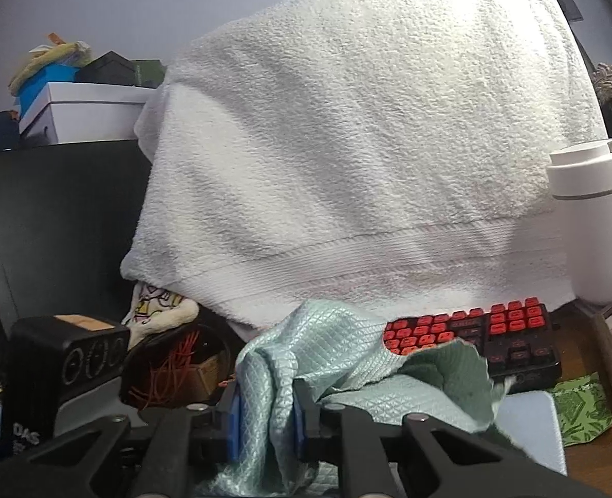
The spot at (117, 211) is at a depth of 500 mm.
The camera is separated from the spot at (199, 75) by 428 mm.
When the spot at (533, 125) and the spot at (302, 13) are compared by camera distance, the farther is the spot at (302, 13).
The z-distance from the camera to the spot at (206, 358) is 417 mm.
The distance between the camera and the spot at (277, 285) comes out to 414 mm.
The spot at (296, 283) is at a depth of 414 mm.
